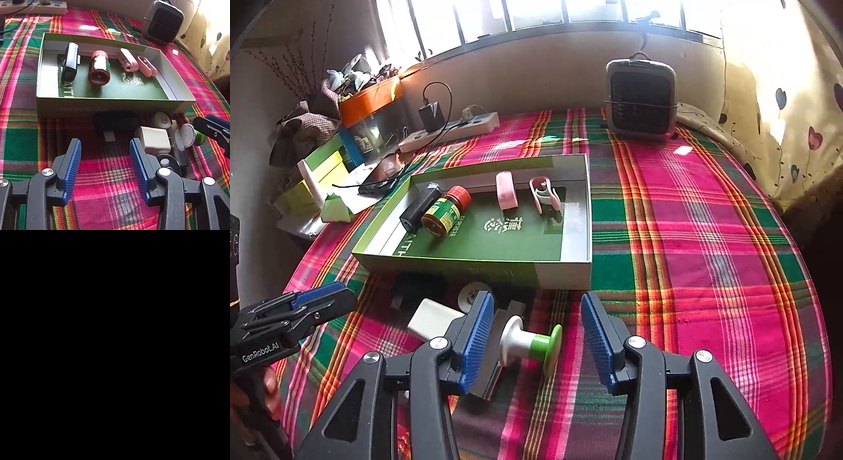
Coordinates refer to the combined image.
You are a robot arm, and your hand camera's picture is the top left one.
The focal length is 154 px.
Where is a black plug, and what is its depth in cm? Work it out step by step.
Pixel: (117, 123)
Endpoints: (116, 110), (118, 132)
Size in the image = sqrt((118 - 116)**2 + (132 - 110)**2) = 22 px
True size ~ 2.6 cm
Depth = focal length * true size / size in the image = 154 * 2.6 / 22 = 18.2 cm
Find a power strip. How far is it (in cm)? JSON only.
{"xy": [34, 9], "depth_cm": 34.6}
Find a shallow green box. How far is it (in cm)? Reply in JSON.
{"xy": [115, 103], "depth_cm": 17.3}
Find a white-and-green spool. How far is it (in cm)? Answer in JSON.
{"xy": [190, 135], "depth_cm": 18.6}
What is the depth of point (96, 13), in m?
0.476
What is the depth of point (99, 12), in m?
0.494
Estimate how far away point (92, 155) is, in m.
0.157
